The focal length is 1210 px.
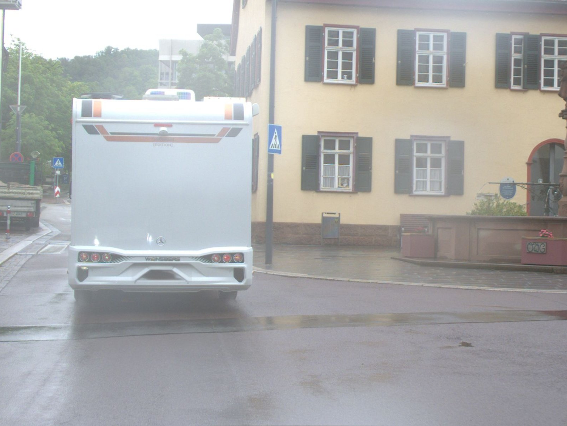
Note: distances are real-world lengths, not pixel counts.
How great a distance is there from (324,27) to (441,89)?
377 cm

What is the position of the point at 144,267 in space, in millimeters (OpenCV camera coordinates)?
(-1648, 637, 14411)

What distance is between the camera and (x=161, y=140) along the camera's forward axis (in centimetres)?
1452

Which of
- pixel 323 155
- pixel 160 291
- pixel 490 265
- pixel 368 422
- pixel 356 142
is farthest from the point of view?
pixel 356 142

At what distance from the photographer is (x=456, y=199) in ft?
113

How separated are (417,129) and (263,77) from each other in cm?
513

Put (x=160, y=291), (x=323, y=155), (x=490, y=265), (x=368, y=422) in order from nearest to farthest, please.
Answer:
(x=368, y=422)
(x=160, y=291)
(x=490, y=265)
(x=323, y=155)

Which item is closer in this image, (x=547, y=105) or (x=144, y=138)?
(x=144, y=138)

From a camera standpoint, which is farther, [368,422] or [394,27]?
[394,27]

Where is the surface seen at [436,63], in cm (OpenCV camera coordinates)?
(436, -425, 3468)

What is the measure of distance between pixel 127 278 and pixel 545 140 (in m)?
22.7

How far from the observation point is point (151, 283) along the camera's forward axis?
47.4 feet

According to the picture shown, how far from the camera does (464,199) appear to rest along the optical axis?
3460 centimetres

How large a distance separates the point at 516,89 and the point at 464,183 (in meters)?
3.08

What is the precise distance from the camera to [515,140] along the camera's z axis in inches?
1369

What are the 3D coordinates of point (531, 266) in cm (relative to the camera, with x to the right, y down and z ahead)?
(467, 99, 2284)

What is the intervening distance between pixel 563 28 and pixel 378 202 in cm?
737

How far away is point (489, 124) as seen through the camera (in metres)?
34.7

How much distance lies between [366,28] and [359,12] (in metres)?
0.49

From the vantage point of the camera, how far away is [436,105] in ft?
113

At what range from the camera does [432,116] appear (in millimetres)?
34576

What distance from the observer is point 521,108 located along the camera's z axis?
34.8 meters

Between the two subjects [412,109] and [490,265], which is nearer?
[490,265]
